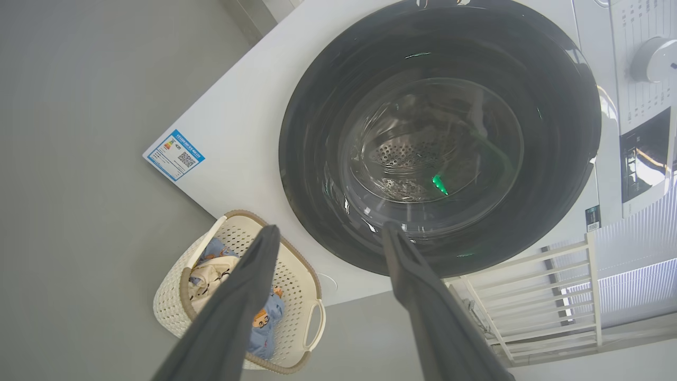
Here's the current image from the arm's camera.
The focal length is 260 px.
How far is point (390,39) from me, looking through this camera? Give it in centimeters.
About 32.2 cm from the camera.
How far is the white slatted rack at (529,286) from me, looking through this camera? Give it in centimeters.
About 165.6 cm from the camera.
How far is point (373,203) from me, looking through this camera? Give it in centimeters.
About 54.6 cm from the camera.
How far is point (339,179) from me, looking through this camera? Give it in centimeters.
About 48.3 cm from the camera.
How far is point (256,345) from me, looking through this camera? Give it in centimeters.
About 48.0 cm from the camera.
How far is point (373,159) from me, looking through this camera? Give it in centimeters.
About 50.5 cm from the camera.
